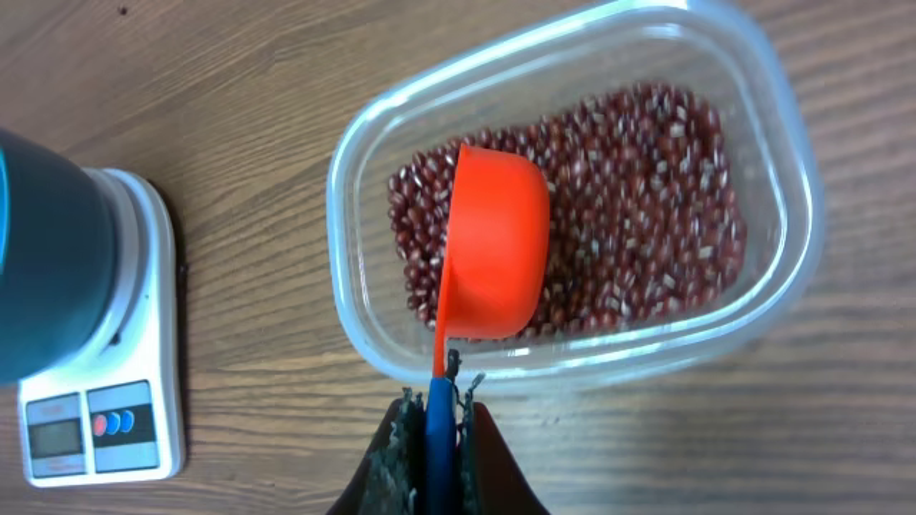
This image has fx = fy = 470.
**Where does the orange scoop sit, left or right, with respect to the gripper?**
right

**Where does the scale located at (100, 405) sit, left or right, with respect to the gripper?**
left

**Tell me how much farther the gripper must advance to line up with the orange scoop. (Unit: mm)**
55 mm

**Tell me how much farther the gripper must advance to line up with the scale. (Unit: mm)**
168 mm

**Is it an upward or downward move in the gripper's image to point at the orange scoop?**
up

